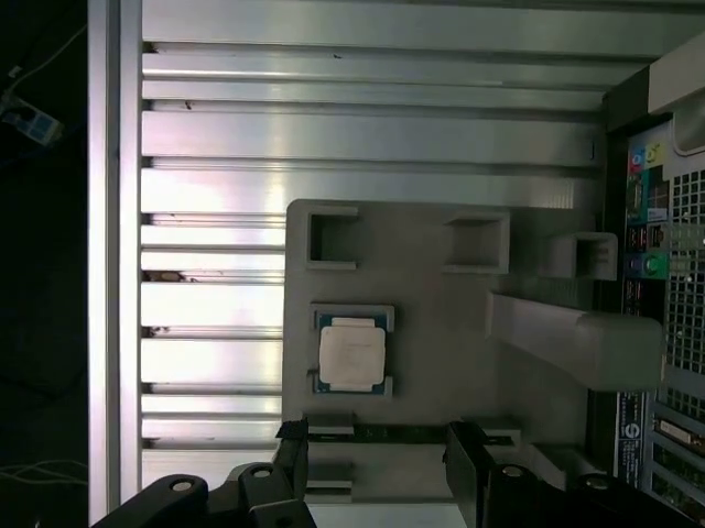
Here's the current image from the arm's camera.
<question>What's the distance to pixel (573, 453) from the camera position (cm)?</question>
<answer>About 30.1 cm</answer>
<question>What depth does the camera see the cpu at pixel (354, 353) at (cm)?</question>
<answer>About 28.8 cm</answer>
<question>What is the depth value of pixel (369, 285) (cm)?</question>
<answer>About 30.1 cm</answer>
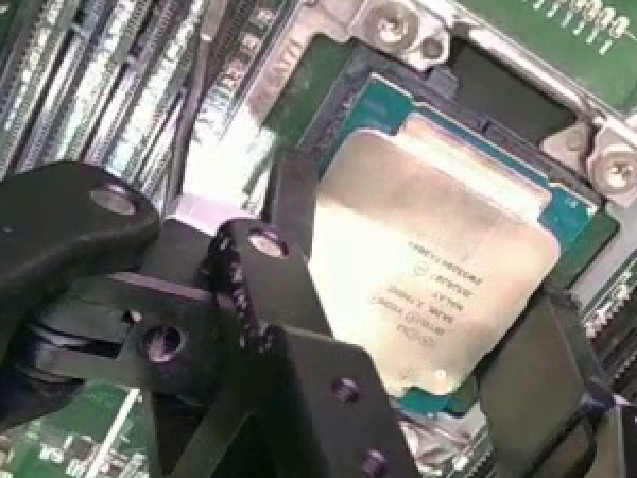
<question>What's the distance to pixel (319, 175) from the camera position (cm)?</question>
<answer>About 15.0 cm</answer>
<question>What depth does the camera see the socket at pixel (502, 141) at (cm)?</question>
<answer>About 14.7 cm</answer>
<question>What is the depth value of pixel (52, 468) (cm)?</question>
<answer>About 19.2 cm</answer>
